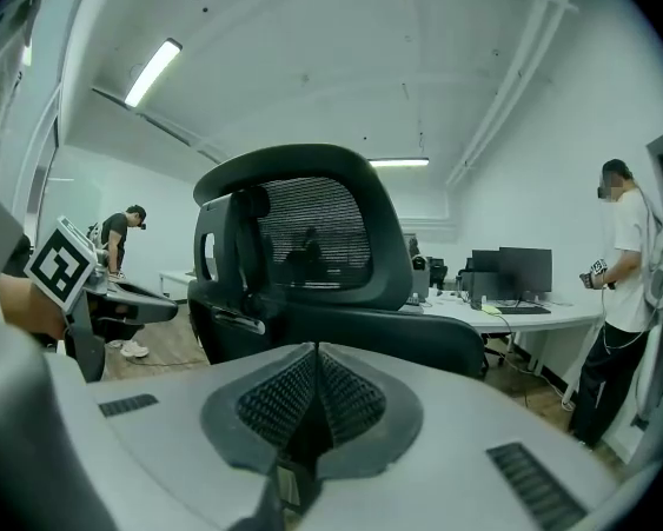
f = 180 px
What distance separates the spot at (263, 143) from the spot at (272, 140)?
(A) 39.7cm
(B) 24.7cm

(B) 24.7cm

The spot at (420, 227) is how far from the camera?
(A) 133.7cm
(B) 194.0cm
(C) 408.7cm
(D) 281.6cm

(C) 408.7cm

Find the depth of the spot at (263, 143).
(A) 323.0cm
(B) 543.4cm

(A) 323.0cm

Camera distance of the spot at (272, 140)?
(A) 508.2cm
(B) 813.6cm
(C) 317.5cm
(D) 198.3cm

(C) 317.5cm

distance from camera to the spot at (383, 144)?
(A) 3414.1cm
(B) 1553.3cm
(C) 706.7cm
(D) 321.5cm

(D) 321.5cm

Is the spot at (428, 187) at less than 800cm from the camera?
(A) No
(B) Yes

(B) Yes

